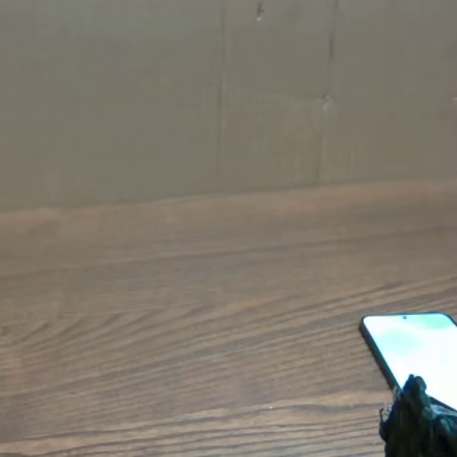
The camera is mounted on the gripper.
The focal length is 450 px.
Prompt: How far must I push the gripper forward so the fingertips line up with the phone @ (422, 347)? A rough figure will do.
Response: Looks like 21 cm.

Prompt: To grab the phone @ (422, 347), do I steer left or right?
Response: Right for the phone @ (422, 347).

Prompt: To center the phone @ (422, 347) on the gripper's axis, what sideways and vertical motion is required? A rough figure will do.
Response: Go 18 cm right and 15 cm down.

